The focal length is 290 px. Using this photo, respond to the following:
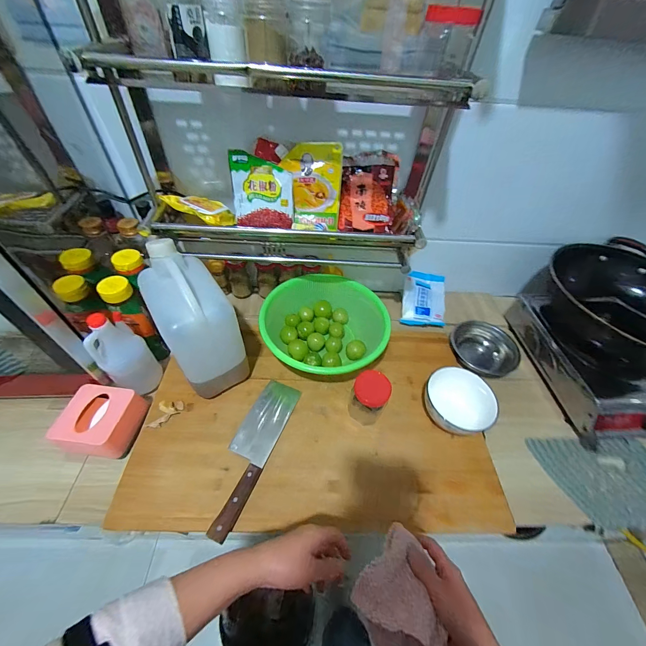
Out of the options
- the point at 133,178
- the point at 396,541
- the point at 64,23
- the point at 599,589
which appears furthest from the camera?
the point at 599,589

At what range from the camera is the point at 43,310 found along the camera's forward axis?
44.8 centimetres

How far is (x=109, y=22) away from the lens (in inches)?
17.83

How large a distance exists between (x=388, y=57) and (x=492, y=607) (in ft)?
6.223

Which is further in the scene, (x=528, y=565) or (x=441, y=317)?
(x=528, y=565)

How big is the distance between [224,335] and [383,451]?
0.375 meters

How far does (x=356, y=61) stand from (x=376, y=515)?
780 mm

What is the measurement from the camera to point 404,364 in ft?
2.309

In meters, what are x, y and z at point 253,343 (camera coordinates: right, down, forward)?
(-0.168, 0.050, 0.700)

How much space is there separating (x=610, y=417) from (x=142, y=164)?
1040 mm

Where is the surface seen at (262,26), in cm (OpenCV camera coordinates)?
(-8.1, -40.1, 39.1)

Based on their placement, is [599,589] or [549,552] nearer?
[599,589]

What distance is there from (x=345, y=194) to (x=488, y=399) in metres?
0.513

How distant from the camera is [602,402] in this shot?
572mm

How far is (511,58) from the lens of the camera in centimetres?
49.0

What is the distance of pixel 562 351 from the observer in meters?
0.659

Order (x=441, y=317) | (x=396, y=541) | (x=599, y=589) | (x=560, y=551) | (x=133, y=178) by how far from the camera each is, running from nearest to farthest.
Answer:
(x=396, y=541) < (x=133, y=178) < (x=441, y=317) < (x=599, y=589) < (x=560, y=551)

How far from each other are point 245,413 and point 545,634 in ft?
4.917

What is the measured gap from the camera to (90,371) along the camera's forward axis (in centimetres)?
54.4

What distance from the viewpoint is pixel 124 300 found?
55.1cm

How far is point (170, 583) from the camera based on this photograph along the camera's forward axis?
0.293 m

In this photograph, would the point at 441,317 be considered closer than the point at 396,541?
No

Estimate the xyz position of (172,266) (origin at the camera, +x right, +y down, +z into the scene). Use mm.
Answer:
(-248, -93, 476)
